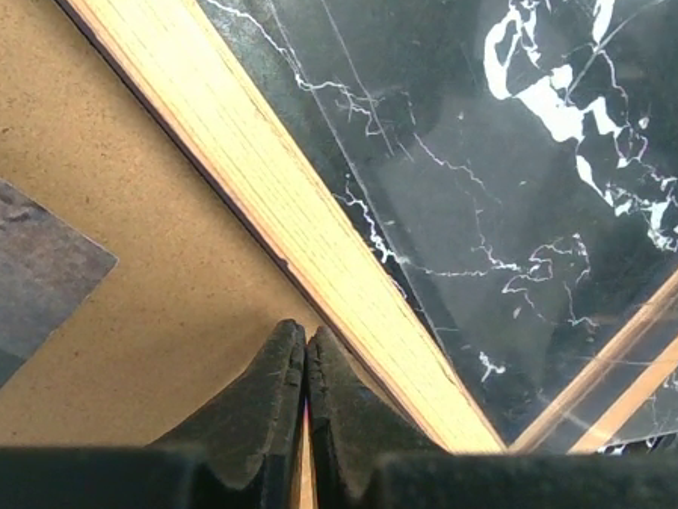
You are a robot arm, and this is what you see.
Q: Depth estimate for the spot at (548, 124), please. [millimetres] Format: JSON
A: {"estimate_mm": 189}
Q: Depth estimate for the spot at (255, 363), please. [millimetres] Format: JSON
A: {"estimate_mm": 114}
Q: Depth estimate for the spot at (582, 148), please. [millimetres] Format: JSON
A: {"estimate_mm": 200}
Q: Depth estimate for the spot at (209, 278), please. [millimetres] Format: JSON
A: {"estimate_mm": 146}
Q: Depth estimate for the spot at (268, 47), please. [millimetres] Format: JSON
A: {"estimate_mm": 137}
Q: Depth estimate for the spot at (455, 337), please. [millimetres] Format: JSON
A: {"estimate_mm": 201}
